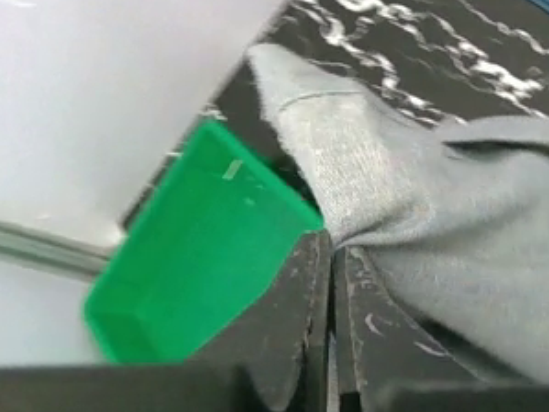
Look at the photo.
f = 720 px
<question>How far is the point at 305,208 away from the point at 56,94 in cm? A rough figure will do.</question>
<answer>30</answer>
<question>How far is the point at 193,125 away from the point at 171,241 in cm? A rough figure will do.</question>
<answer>15</answer>
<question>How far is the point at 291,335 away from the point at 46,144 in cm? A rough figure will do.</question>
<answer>72</answer>
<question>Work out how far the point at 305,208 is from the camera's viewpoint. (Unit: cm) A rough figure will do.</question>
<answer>60</answer>
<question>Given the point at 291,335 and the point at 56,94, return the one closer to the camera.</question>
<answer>point at 291,335</answer>
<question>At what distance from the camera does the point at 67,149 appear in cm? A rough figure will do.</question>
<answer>78</answer>
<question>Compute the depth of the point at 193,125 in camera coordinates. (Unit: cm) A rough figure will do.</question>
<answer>83</answer>
